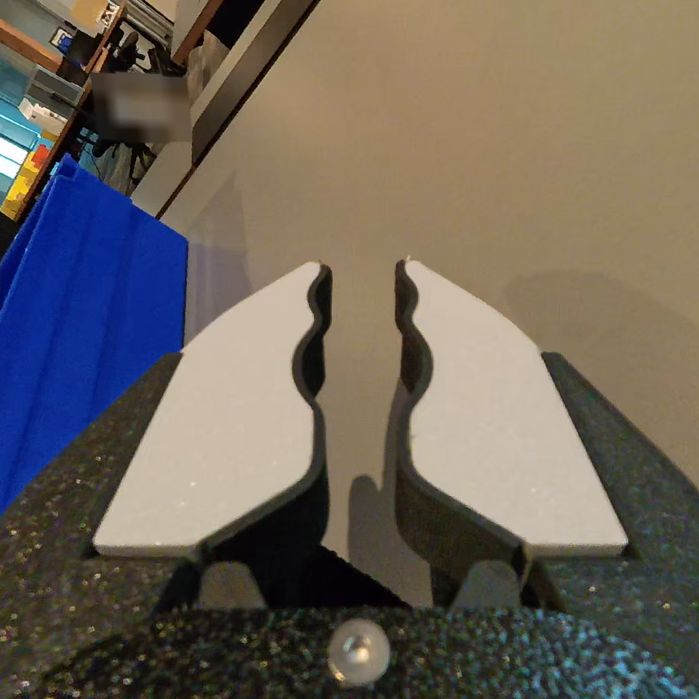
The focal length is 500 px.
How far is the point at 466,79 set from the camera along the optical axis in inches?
8.29

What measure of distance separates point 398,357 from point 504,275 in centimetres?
4.8

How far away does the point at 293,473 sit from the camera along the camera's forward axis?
74 millimetres

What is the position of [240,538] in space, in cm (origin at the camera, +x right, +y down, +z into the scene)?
(-1.4, 2.4, 6.7)

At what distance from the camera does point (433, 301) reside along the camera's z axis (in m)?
0.110

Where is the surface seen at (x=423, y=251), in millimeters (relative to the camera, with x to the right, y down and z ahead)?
(30, -39, 194)

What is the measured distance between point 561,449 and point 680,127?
0.361ft

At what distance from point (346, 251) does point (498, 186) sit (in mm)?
81

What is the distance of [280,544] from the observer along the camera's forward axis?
0.239 ft

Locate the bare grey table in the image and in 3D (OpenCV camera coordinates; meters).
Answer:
(640, 102), at (0.088, -0.075, 0.143)

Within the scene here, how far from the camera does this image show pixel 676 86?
135mm

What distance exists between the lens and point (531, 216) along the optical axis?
0.522 ft

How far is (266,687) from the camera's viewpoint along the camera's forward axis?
0.165ft

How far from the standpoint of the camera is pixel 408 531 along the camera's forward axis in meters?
0.078

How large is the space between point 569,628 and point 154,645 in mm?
42
